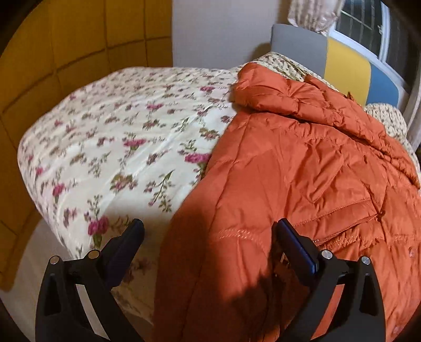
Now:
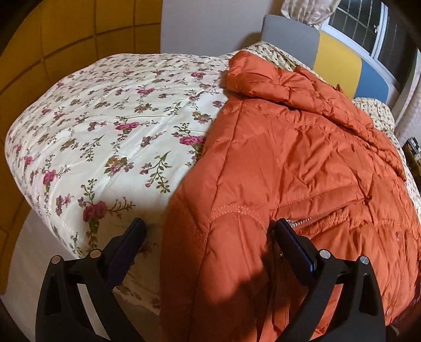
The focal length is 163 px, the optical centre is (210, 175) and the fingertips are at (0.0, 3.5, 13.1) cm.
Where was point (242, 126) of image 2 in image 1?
[247, 144]
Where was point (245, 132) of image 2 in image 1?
[250, 150]
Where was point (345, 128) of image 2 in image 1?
[357, 138]
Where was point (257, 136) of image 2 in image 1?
[263, 153]
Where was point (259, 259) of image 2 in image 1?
[257, 281]
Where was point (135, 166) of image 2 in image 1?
[139, 183]
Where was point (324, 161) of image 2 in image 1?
[334, 176]
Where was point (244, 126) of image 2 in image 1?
[250, 143]
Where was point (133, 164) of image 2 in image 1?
[138, 181]
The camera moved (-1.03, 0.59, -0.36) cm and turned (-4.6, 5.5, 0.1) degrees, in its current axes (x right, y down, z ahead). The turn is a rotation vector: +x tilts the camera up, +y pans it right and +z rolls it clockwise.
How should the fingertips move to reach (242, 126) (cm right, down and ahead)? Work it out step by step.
Same point in image 1: (247, 144)
Lens distortion: small
Corrected for the turn = (247, 144) rotated by (4.6, -5.5, -0.1) degrees = (231, 131)
Disparity in x = 231 - 242 = -11 px
Pixels from centre = 231 - 210 = 21 px
Depth = (focal length * move right - pixels from centre * move ahead) / disparity = (163 * (-1.03) - 21 * (-0.36)) / (-11) = (-167.89 - (-7.56)) / (-11) = -160.33 / (-11) = 14.6 cm
Right of the camera: about 3.0 cm
Down from the camera: about -4.5 cm
From the fingertips = (right, down, depth) - fingertips = (3.0, -4.5, 14.6) - (0.0, 3.5, 13.1) = (3.0, -8.0, 1.5) cm
Is that point where the fingertips would close? no
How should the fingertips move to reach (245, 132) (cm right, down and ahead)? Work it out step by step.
Same point in image 1: (250, 150)
Lens distortion: small
Corrected for the turn = (250, 150) rotated by (4.6, -5.5, -0.1) degrees = (234, 137)
Disparity in x = 234 - 245 = -11 px
Pixels from centre = 234 - 210 = 24 px
Depth = (focal length * move right - pixels from centre * move ahead) / disparity = (163 * (-1.03) - 24 * (-0.36)) / (-11) = (-167.89 - (-8.64)) / (-11) = -159.25 / (-11) = 14.5 cm
Right of the camera: about 3.2 cm
Down from the camera: about -4.0 cm
From the fingertips = (right, down, depth) - fingertips = (3.2, -4.0, 14.5) - (0.0, 3.5, 13.1) = (3.2, -7.5, 1.4) cm
Is that point where the fingertips would close? no
